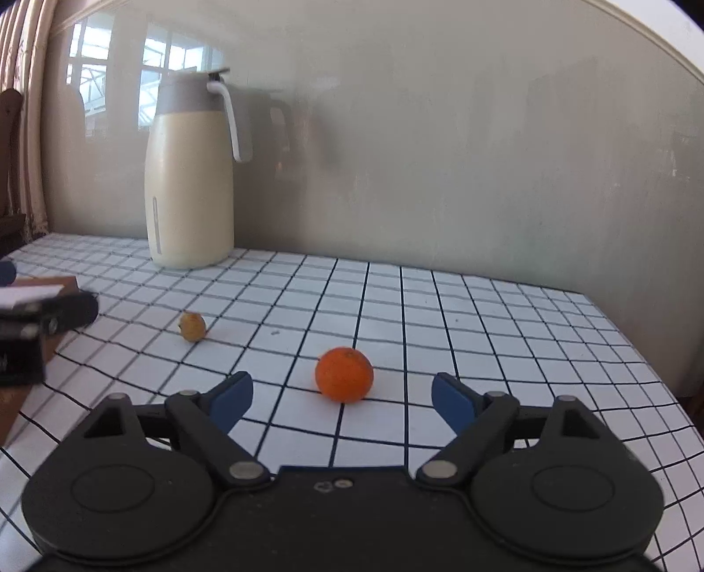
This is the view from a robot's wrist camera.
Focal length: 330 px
The orange located at (344, 374) and the small brown fruit located at (192, 326): distance, in cm? A rough figure will do.
About 15 cm
How far does the small brown fruit located at (192, 326) lie from the point of view of this shot, in cm? A rough figure will do.
About 28 cm
What is the depth value of pixel (573, 148), in cm? A rough figure will do.
About 40 cm
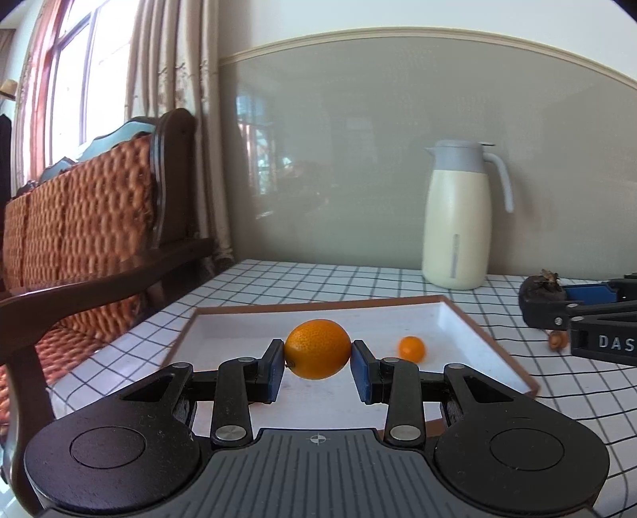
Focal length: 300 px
The wooden sofa located at (88, 223) and the white tray located at (458, 323): distance, in cm? A rough figure will do.
About 93 cm
How far does the white tray located at (458, 323) lie from the point of view of this shot, in cm? A rough figure will do.
About 35 cm
What is the depth value of the small orange fruit located at (412, 349), in cm? A rough figure will do.
About 31 cm
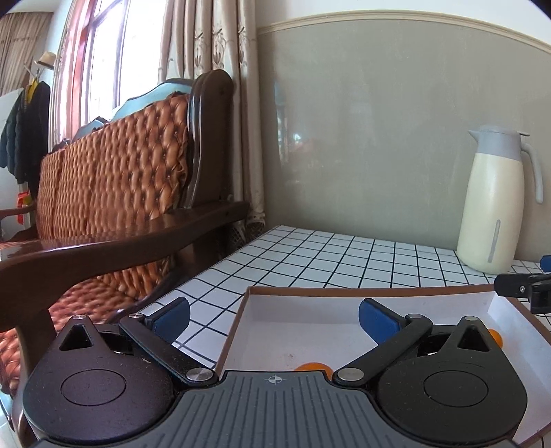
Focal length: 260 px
Pixel (376, 116) and pixel (143, 206): distance, in cm? A rough figure will do.
About 60 cm
How far does the box located at (344, 293) lie from the point of view of this shot, in cm? A rough figure will do.
About 27 cm
What is the depth value of pixel (143, 103), in cm? A rough figure will do.
About 65 cm
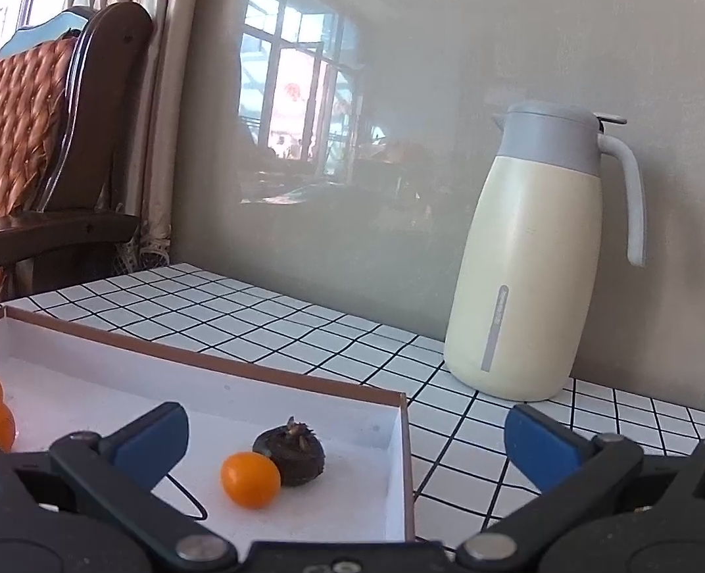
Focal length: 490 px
The small orange fruit located at (250, 478) and pixel (545, 245): distance, in cm? A rough figure will do.
About 31 cm
How far does the cream thermos jug located at (538, 266) lie from the point of view of this shot, in cm? A rough figure will do.
About 41 cm
What is the depth value of pixel (545, 245), in cm? A rough figure will do.
About 41 cm
